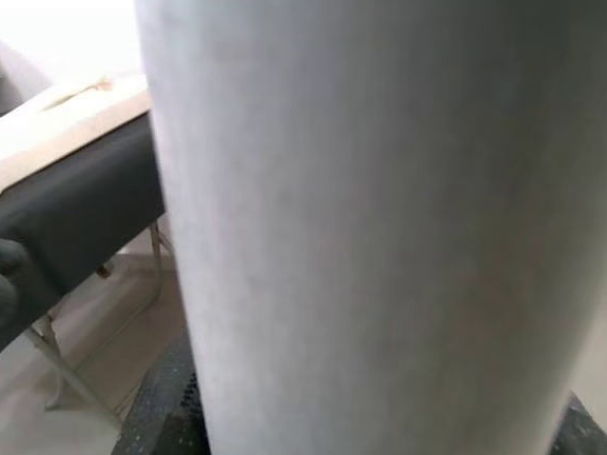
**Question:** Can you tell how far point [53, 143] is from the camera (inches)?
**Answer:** Close to 25.9in.

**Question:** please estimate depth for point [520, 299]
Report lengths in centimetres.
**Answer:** It's about 6.4cm away.

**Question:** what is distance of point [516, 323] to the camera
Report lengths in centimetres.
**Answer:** About 6.5cm from the camera.

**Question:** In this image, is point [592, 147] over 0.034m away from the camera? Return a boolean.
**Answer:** True

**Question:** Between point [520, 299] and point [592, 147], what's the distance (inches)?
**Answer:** About 1.0in, straight-line.

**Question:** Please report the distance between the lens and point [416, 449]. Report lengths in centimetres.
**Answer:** 6.8cm from the camera.

